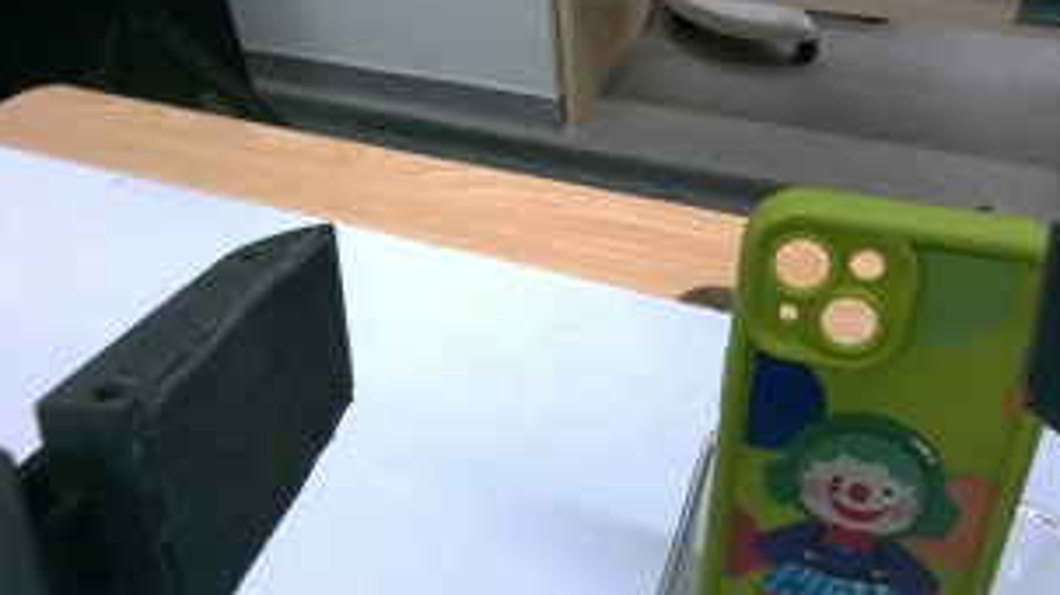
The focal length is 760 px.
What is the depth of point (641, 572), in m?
0.26
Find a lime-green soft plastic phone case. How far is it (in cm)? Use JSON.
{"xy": [876, 435], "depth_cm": 19.1}
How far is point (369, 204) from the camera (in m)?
0.46
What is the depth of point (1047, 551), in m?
0.26
